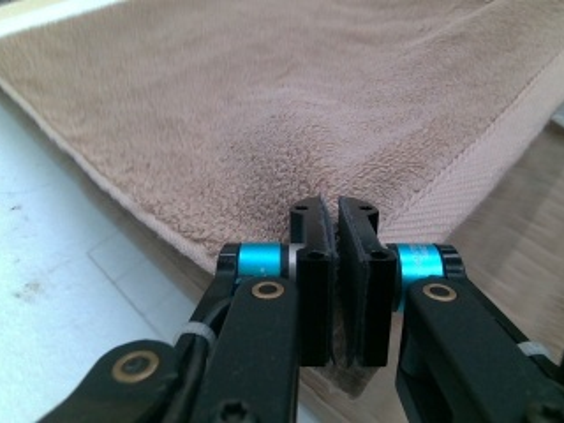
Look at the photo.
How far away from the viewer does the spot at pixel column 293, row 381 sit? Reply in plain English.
Estimated at 53 mm.
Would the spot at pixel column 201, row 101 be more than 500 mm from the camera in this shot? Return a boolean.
False
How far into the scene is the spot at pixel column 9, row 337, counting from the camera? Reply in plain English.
164 mm from the camera.
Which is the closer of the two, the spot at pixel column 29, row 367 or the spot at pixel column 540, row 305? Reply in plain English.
The nearer one is the spot at pixel column 29, row 367.
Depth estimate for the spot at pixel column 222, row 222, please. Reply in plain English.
Maybe 183 mm.
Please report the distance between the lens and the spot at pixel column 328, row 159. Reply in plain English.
Roughly 208 mm.
